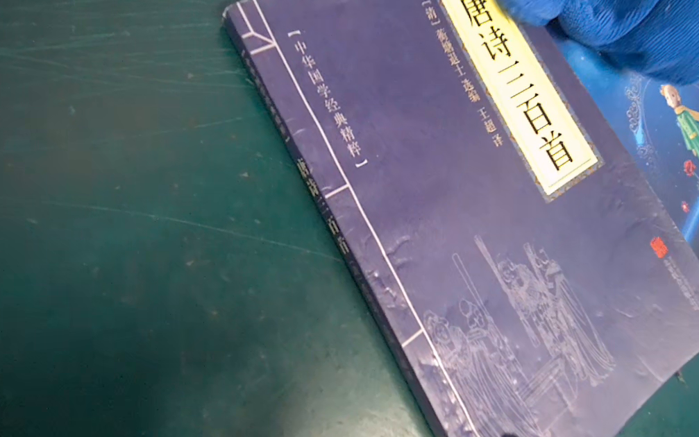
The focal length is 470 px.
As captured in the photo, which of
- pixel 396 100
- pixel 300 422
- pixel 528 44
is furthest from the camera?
pixel 528 44

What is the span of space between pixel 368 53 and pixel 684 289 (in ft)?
0.546

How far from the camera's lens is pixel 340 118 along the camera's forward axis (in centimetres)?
15.0

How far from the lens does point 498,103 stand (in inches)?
7.04

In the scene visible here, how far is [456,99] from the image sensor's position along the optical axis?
0.171m

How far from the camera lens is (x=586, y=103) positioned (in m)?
0.198

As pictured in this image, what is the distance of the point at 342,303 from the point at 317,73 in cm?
6.8

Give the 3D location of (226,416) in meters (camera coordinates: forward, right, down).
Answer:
(0.127, -0.031, 0.046)

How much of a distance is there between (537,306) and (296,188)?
0.095 metres

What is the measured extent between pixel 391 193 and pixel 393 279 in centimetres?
2.5

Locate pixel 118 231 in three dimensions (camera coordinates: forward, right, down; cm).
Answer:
(12.3, -5.8, 0.2)

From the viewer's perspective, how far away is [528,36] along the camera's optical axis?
19.2 cm

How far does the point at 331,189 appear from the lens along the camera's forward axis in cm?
14.4

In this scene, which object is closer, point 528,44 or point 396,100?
point 396,100

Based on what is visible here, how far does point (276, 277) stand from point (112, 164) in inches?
2.05

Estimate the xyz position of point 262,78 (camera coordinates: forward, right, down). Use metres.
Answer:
(0.141, -0.027, -0.041)

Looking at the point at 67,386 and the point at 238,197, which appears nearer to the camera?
the point at 67,386

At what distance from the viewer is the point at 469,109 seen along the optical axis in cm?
17.3

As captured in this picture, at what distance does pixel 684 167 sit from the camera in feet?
0.743

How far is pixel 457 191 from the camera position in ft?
0.537

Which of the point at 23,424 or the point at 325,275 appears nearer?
the point at 23,424

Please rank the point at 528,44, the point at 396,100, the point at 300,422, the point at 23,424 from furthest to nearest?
the point at 528,44, the point at 396,100, the point at 300,422, the point at 23,424

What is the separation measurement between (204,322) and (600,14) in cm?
19.5
